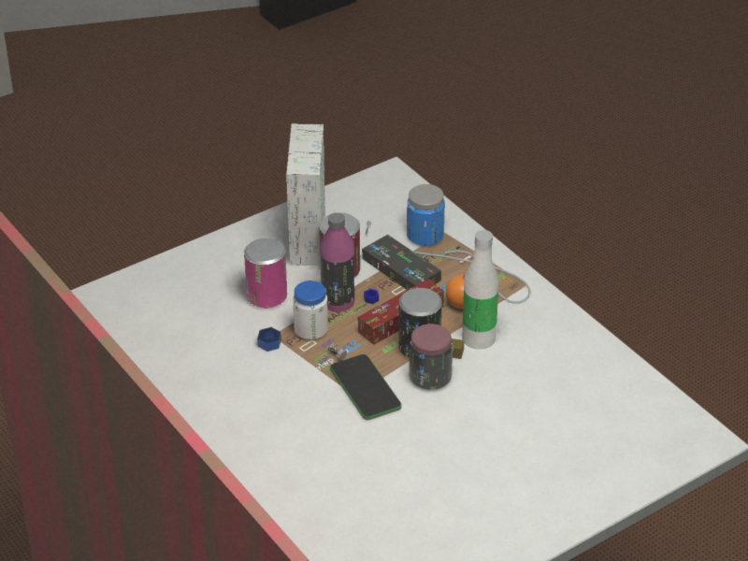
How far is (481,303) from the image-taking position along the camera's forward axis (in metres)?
3.06

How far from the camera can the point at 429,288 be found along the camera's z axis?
3.19m

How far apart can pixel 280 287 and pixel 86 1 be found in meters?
2.68

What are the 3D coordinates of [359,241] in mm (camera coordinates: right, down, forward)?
(-26, -71, 3241)

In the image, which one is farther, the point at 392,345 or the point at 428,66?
the point at 428,66

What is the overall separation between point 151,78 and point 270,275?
2.38 meters

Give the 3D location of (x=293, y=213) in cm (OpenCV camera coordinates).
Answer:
(-14.7, -12.2, 323.0)

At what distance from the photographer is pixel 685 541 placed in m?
3.96

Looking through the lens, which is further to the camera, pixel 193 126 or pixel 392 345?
pixel 193 126

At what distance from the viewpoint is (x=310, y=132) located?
3.27 metres

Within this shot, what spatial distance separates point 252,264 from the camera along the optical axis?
314.8 centimetres

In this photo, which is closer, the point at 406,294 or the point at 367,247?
the point at 406,294

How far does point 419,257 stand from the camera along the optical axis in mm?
3283

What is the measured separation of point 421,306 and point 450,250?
1.046 feet

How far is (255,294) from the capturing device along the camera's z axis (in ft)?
10.47

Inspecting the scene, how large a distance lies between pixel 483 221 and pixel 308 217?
5.505ft

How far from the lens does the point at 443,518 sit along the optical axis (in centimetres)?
281.6
